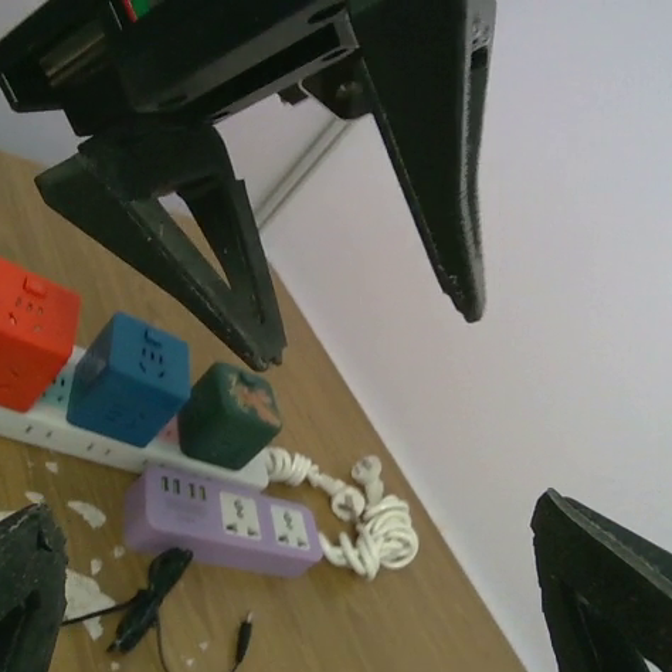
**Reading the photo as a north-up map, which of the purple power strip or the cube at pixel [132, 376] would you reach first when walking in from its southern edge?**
the purple power strip

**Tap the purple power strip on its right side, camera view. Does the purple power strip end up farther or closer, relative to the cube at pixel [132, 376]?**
closer

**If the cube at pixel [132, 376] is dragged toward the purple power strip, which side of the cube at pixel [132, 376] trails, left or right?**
left

